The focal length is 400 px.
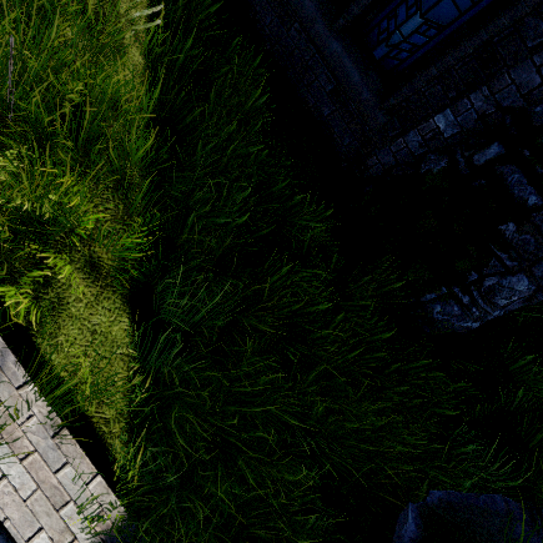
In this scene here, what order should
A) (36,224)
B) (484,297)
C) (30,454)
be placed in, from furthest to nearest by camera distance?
(484,297) → (36,224) → (30,454)

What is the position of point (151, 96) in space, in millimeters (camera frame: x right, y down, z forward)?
(-1060, -1550, 3361)

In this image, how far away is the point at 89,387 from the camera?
2.62 metres

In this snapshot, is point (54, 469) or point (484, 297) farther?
point (484, 297)

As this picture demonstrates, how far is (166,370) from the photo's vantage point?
9.94 feet

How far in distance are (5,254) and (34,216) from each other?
1.12 feet

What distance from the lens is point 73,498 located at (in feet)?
8.52

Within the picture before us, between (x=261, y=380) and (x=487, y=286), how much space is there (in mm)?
2565

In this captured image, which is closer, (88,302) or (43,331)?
(43,331)

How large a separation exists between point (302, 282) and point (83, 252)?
1986 millimetres

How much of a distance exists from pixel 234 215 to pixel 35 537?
8.25 feet

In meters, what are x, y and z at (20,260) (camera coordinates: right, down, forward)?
(-1.79, -0.09, 2.80)

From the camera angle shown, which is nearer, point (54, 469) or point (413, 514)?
point (54, 469)

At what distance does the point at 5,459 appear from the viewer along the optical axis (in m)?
2.44

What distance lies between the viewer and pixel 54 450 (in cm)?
259

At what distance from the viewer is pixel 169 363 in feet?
9.81

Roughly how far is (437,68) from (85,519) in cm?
463

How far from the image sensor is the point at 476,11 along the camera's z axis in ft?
11.7

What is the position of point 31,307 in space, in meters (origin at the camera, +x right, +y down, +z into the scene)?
(-1.57, 0.22, 2.61)

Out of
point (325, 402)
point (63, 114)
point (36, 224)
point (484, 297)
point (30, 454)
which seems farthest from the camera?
point (484, 297)

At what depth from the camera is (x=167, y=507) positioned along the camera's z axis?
273 cm

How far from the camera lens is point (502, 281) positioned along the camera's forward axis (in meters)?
4.07

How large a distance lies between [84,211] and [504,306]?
419 centimetres
